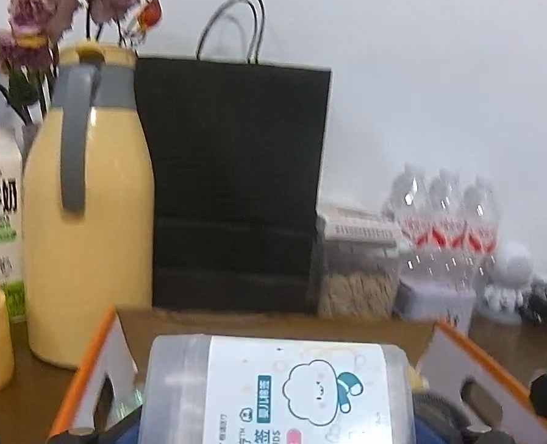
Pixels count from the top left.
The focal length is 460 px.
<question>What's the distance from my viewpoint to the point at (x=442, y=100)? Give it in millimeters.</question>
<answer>roughly 670 mm</answer>
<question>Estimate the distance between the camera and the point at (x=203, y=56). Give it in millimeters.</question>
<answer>roughly 618 mm</answer>
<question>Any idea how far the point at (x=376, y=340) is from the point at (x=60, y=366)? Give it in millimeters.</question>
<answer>roughly 319 mm</answer>
